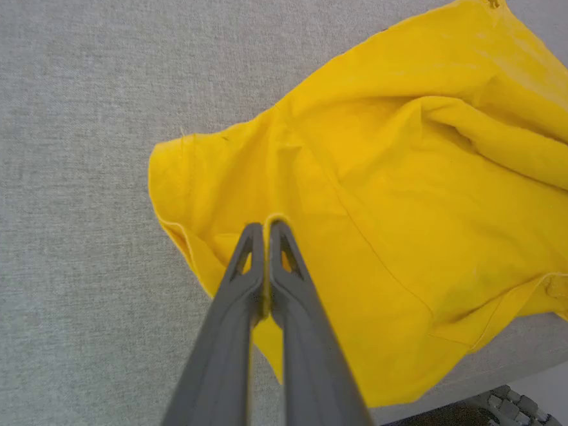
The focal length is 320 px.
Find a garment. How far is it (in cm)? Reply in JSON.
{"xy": [435, 175], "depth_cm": 20.2}
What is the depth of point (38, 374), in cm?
12.8
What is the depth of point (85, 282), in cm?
13.9
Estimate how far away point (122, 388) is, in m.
0.135
